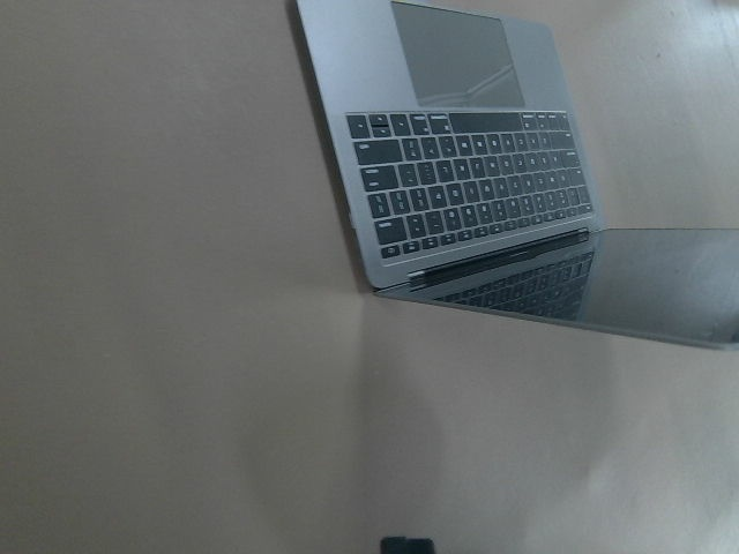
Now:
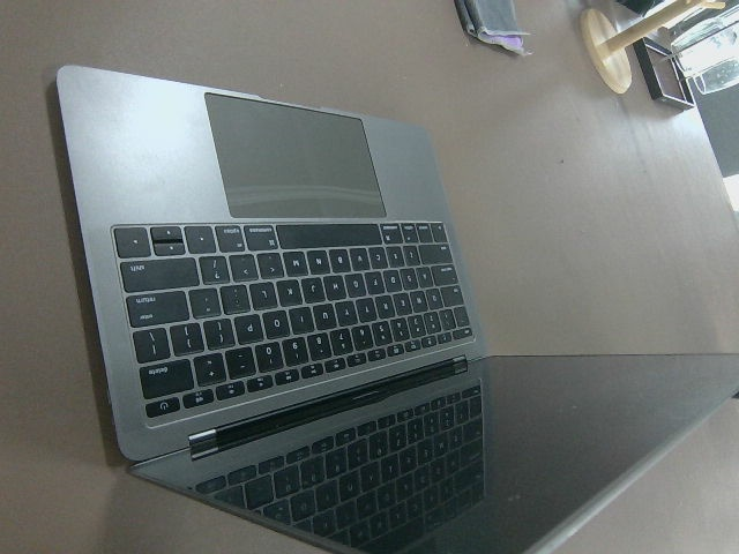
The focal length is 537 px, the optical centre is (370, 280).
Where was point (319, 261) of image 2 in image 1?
[480, 144]
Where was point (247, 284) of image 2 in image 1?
[433, 161]
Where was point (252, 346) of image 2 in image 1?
[441, 210]
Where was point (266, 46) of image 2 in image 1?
out of view
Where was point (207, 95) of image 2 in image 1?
[392, 3]
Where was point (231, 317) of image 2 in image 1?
[425, 187]
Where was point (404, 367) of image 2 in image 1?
[544, 234]
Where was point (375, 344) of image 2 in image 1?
[522, 214]
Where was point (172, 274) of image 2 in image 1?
[386, 151]
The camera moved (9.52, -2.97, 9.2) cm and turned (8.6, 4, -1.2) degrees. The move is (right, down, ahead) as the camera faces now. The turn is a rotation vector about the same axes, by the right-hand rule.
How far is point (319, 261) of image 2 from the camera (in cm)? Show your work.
Same point in image 1: (480, 144)
Lens distortion: small
Without the rotation = (480, 144) rotated by (-8.6, -4, 1.2) degrees = (441, 230)
Disparity in x = 441 - 319 = 122 px
Pixels from centre = 441 - 370 = 71 px
Depth = (focal length * move right - pixels from centre * move ahead) / disparity = (537 * 9.52 - 71 * 9.2) / 122 = (5112.24 - 653.2) / 122 = 4459.04 / 122 = 36.5 cm
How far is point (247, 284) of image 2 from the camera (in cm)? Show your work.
Same point in image 1: (433, 161)
Lens distortion: small
Without the rotation = (433, 161) rotated by (-8.6, -4, 1.2) degrees = (396, 245)
Disparity in x = 396 - 247 = 149 px
Pixels from centre = 396 - 370 = 26 px
Depth = (focal length * move right - pixels from centre * move ahead) / disparity = (537 * 9.52 - 26 * 9.2) / 149 = (5112.24 - 239.2) / 149 = 4873.04 / 149 = 32.7 cm
